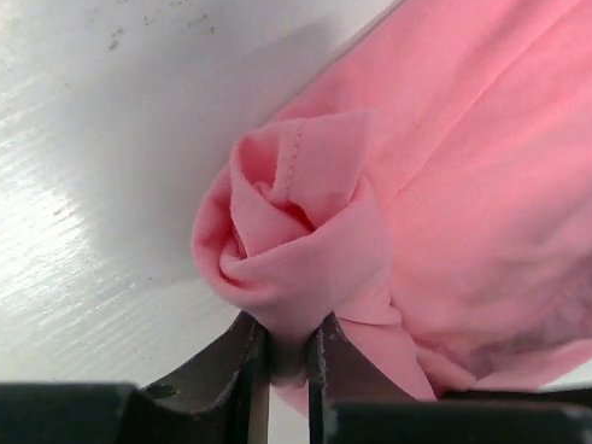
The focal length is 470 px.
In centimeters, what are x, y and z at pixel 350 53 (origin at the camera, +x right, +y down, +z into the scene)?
(1.5, -4.7, 13.6)

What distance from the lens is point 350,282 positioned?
14.7 cm

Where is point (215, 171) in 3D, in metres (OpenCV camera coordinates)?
(-0.024, -0.014, 0.140)

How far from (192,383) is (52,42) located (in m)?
0.084

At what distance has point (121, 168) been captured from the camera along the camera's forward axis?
0.130 metres

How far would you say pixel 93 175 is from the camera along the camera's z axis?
12.8cm

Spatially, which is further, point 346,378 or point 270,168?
point 270,168

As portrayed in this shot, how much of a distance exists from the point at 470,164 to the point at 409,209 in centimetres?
2.7

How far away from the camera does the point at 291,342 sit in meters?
0.129

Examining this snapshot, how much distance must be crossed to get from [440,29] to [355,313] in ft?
0.306

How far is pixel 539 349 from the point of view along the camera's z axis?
22.2cm

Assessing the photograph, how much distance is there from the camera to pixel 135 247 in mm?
143

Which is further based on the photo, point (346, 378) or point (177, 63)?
point (177, 63)

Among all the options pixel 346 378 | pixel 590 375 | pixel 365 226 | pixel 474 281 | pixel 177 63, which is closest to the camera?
pixel 346 378

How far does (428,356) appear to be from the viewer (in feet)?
0.661

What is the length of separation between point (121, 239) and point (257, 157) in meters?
0.047

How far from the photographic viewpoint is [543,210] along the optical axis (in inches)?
7.20

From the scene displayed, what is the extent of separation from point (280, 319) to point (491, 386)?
147mm

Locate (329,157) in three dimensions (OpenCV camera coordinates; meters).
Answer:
(0.009, -0.017, 0.130)

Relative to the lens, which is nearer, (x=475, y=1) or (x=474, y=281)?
(x=475, y=1)

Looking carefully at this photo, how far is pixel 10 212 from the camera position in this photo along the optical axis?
0.411 feet

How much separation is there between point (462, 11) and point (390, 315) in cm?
10.5

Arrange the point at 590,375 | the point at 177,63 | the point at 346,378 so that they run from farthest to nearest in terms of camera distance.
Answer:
the point at 590,375 > the point at 177,63 > the point at 346,378
